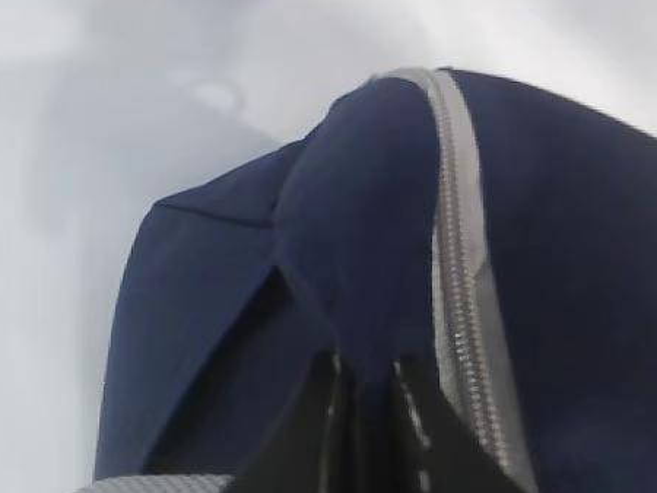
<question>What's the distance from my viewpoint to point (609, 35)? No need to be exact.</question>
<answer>37 centimeters</answer>
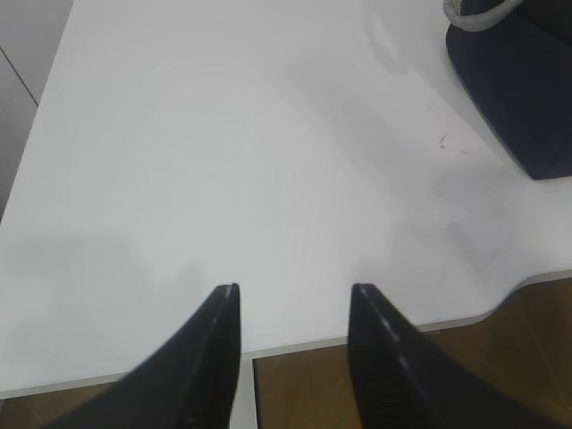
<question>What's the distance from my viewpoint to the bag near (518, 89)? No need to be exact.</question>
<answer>40 centimeters</answer>
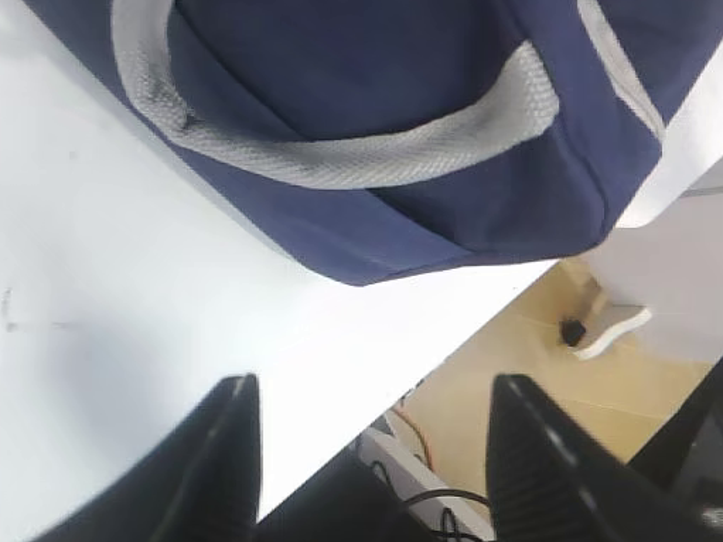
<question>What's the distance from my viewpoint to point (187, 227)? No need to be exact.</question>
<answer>34 centimeters</answer>
